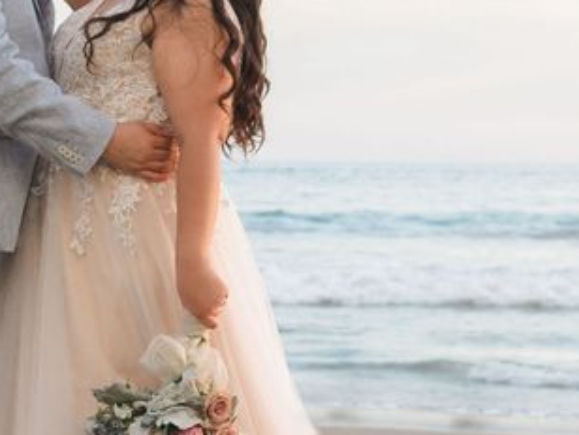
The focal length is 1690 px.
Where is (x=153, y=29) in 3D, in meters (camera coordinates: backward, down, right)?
(-3.48, -0.39, -0.28)

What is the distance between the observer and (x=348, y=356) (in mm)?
12100

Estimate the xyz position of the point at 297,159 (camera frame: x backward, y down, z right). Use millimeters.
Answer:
(-29634, -1023, 146)

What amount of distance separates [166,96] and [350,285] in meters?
13.4

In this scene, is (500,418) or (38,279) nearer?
(38,279)

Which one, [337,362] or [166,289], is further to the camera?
[337,362]

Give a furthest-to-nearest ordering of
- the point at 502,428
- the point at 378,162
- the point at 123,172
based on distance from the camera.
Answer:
the point at 378,162 > the point at 502,428 > the point at 123,172

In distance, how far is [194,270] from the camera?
11.6 ft

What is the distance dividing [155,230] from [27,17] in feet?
1.82

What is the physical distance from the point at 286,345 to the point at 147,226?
9026 mm

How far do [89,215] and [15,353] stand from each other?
347 mm

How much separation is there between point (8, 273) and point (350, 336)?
9.66 meters

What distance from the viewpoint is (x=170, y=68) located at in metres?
3.48

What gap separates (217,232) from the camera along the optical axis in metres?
3.76

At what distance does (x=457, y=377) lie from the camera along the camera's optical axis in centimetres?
1106

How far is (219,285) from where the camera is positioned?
356 centimetres

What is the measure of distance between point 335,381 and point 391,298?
519 cm

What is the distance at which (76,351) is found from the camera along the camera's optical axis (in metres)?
3.60

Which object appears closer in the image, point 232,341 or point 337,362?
point 232,341

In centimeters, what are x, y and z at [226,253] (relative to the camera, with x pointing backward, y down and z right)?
(-375, 8, -14)

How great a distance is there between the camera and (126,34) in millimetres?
3562

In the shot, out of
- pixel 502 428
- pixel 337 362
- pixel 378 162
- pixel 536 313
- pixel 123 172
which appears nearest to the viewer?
pixel 123 172

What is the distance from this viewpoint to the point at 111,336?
3.63 meters
